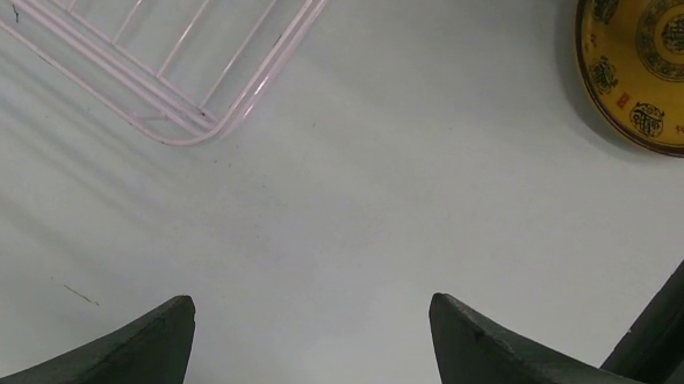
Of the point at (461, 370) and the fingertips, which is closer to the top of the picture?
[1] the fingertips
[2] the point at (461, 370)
1
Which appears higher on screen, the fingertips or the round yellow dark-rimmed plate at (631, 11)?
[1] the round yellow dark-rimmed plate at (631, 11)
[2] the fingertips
1
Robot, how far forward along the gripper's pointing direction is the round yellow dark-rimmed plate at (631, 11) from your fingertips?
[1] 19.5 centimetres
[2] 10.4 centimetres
1
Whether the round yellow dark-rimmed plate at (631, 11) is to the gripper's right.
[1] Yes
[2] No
1
